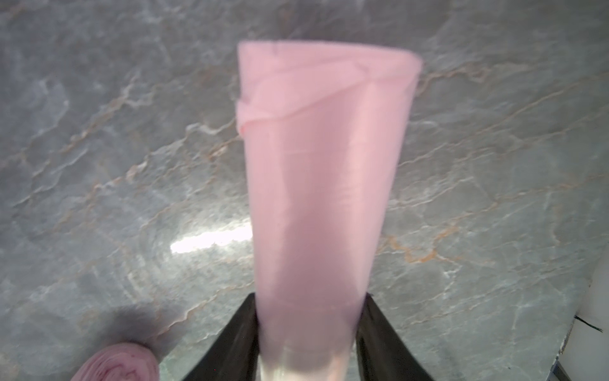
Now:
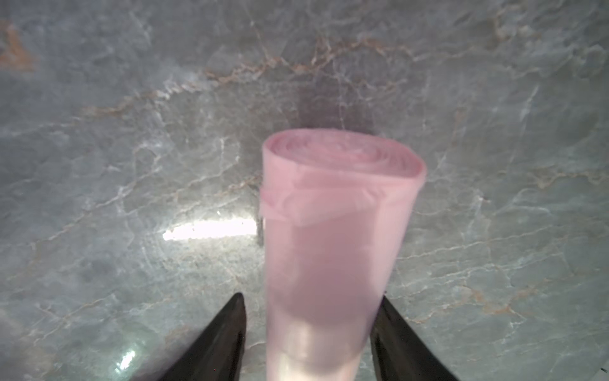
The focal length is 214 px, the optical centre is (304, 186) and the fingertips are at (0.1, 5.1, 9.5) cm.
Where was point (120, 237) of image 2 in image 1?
out of view
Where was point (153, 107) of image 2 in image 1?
out of view
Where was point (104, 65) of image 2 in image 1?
out of view
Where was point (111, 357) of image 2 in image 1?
[34, 351]
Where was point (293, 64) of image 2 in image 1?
out of view
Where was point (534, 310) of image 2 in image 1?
[467, 254]
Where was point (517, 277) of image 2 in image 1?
[431, 214]
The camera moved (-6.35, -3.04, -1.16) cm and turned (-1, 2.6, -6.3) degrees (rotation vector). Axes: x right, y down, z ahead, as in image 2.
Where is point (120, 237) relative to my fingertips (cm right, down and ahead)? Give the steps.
In image 1: out of view, so can't triangulate
Estimated depth ≈ 10.6 cm
Right of the camera ≈ -9.2 cm
Down from the camera ≈ 2.4 cm
Offset = (right, down, depth) − fingertips = (-9.2, 2.4, 10.6) − (0.1, 5.1, 9.5) = (-9.3, -2.7, 1.1) cm
Between the fingers? no
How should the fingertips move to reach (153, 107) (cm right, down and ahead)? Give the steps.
In image 1: out of view, so can't triangulate
Estimated depth ≈ 8.1 cm
Right of the camera ≈ -5.8 cm
Down from the camera ≈ -2.8 cm
Offset = (right, down, depth) − fingertips = (-5.8, -2.8, 8.1) − (0.1, 5.1, 9.5) = (-5.9, -7.9, -1.4) cm
Between the fingers? no
